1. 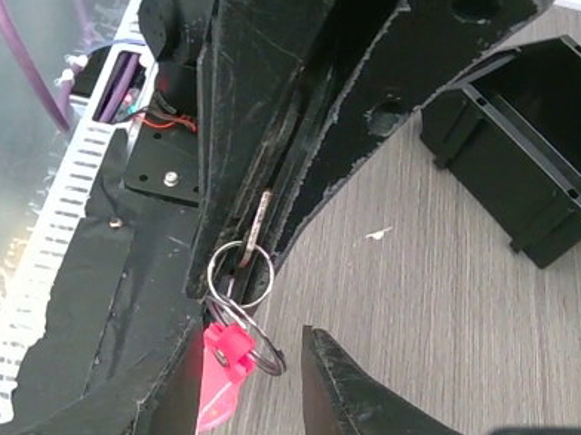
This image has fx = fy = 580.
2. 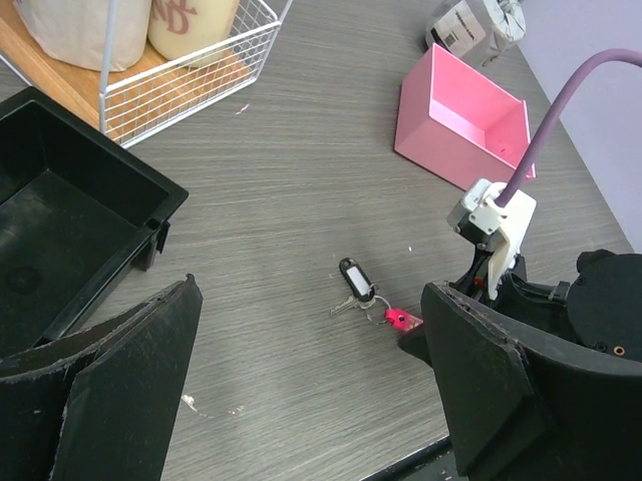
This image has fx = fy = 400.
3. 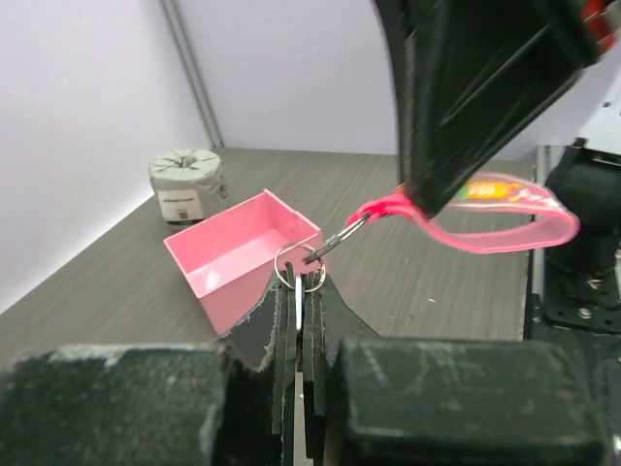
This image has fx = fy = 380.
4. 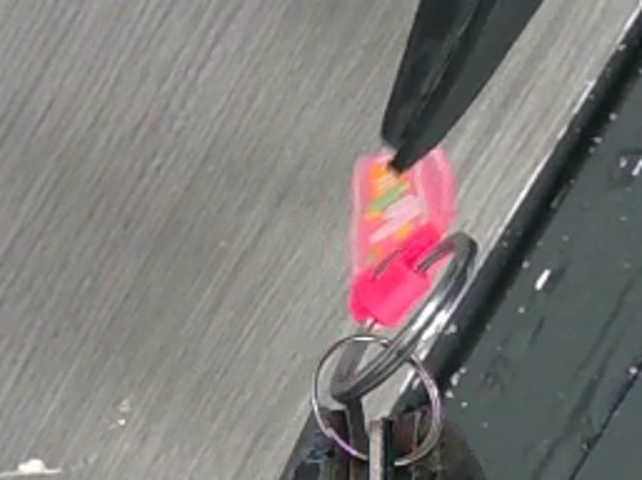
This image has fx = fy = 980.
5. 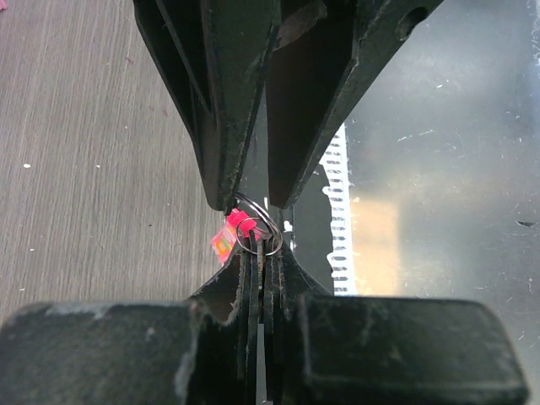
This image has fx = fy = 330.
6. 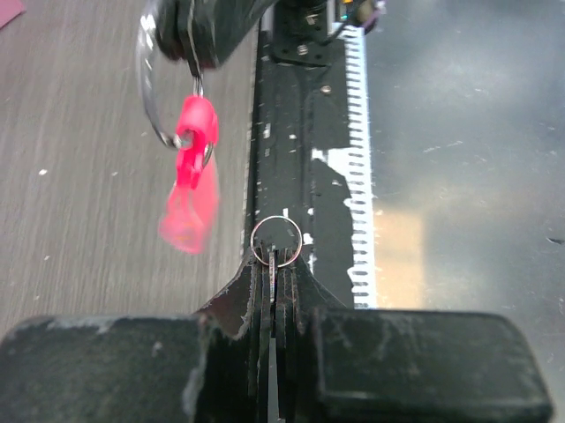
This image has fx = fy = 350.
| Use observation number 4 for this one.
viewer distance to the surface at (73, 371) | 34.8 cm |
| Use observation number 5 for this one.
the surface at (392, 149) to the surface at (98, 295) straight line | 35.7 cm |
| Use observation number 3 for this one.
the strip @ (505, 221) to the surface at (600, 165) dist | 18.8 cm |
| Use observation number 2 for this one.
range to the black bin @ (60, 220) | 29.1 cm |
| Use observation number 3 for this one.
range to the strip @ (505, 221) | 53.5 cm |
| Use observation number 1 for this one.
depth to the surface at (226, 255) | 15.5 cm |
